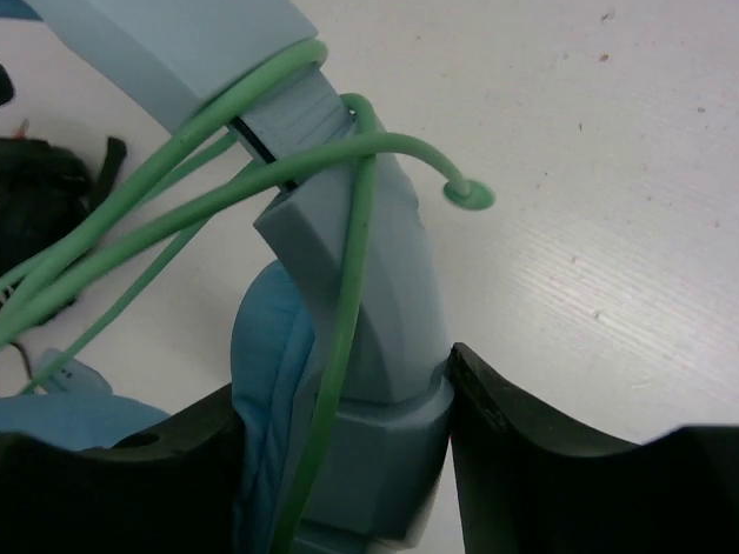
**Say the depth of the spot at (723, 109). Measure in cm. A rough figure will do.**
29 centimeters.

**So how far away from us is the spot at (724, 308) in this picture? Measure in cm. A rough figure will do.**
29 centimeters.

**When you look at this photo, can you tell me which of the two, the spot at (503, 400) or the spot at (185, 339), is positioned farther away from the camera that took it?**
The spot at (185, 339).

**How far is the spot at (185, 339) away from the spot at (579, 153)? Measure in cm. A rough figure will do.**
34 centimeters.

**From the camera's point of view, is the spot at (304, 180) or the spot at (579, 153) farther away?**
The spot at (579, 153).

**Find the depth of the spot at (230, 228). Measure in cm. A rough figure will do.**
38 centimeters.

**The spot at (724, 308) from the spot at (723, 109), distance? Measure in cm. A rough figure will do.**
13 centimeters.

